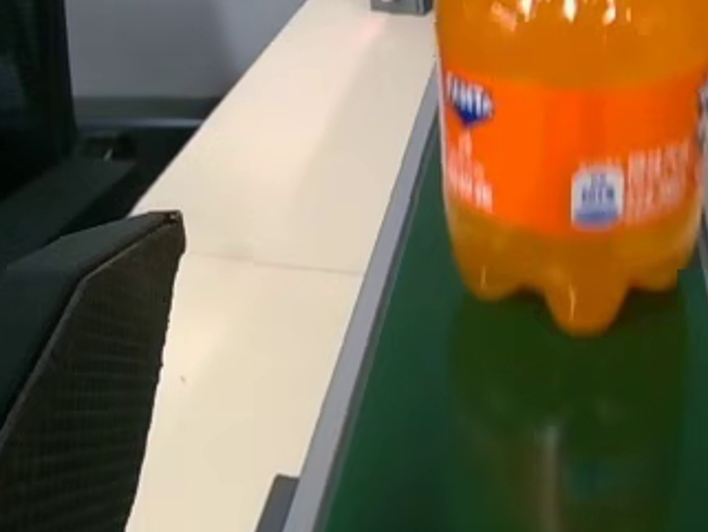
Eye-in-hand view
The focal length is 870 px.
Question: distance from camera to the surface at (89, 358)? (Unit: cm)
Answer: 7.5 centimeters or so.

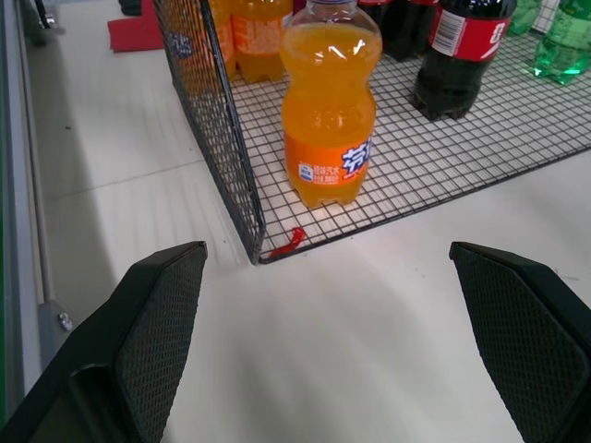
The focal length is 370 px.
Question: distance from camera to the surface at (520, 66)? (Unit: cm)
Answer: 43.4 centimeters or so.

